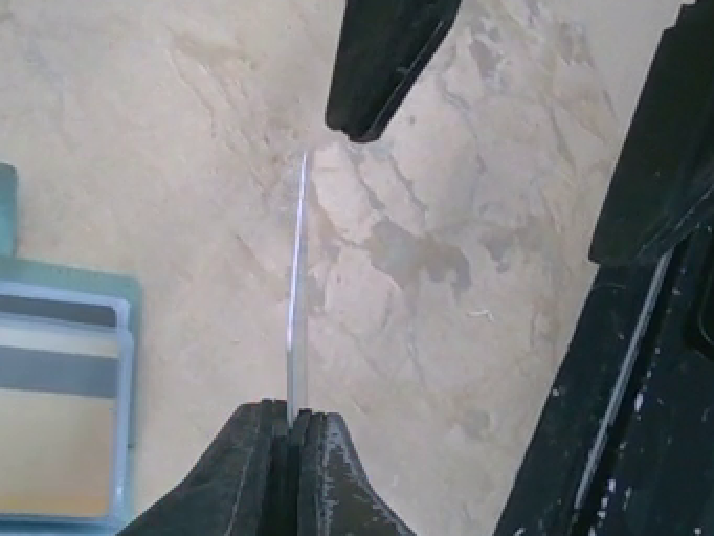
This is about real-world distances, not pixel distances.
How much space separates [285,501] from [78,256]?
21.7cm

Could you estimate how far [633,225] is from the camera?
0.175m

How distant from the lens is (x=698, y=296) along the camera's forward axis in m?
0.424

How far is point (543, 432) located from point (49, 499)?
0.194 m

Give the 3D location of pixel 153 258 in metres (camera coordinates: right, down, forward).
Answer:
(-0.071, -0.003, 0.313)

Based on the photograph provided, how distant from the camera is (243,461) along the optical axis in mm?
112

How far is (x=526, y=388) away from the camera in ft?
1.201

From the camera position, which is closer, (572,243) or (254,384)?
(254,384)

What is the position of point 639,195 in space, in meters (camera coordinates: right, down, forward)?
(0.055, -0.014, 0.177)

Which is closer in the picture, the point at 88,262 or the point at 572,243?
the point at 88,262

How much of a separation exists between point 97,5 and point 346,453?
278 mm

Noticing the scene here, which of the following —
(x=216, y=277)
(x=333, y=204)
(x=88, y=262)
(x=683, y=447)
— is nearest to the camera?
(x=88, y=262)

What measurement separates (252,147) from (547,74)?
0.178 m

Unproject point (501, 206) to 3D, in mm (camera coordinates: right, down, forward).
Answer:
(64, -27, 402)

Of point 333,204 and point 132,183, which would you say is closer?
point 132,183

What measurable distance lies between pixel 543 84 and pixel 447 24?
0.322 meters

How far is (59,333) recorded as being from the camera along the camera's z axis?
27.1 cm

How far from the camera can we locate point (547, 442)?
1.177 feet

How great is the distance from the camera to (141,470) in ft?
0.920

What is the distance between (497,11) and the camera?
45.8 centimetres

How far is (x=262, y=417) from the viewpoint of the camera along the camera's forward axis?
0.135 m

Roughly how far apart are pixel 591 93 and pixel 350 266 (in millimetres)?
191

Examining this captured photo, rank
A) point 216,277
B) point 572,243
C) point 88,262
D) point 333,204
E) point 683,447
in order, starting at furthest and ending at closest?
point 572,243 > point 683,447 > point 333,204 > point 216,277 > point 88,262
